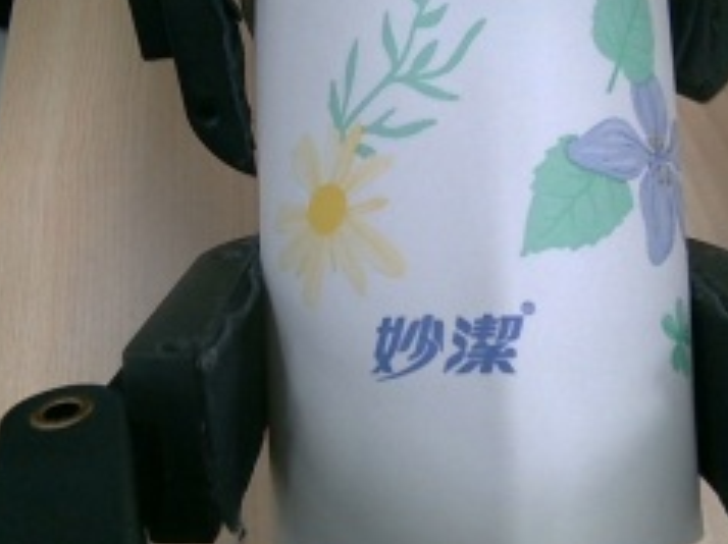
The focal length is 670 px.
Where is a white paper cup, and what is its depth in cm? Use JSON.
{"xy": [469, 166], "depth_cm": 7.0}
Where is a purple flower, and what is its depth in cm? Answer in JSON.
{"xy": [610, 151], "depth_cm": 7.2}
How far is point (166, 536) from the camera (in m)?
0.070
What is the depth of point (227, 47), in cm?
10.2
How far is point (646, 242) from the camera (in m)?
0.074
